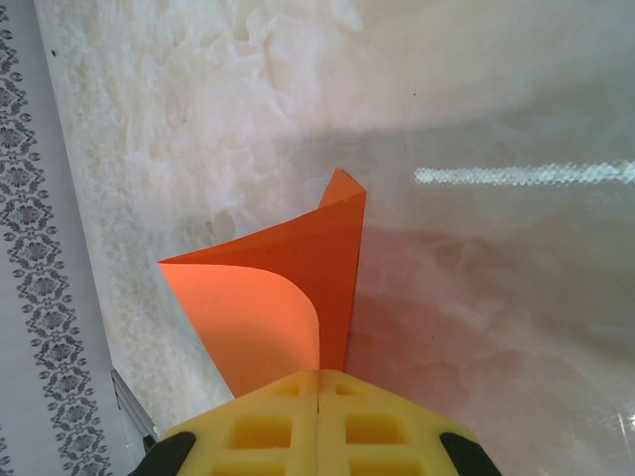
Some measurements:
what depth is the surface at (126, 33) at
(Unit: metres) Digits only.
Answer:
0.294
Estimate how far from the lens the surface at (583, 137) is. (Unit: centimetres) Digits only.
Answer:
8.8
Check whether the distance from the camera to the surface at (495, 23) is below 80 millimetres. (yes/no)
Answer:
no
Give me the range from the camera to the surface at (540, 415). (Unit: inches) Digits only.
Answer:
4.2
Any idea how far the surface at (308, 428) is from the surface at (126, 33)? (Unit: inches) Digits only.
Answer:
13.0
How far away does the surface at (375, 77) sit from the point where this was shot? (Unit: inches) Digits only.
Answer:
5.0
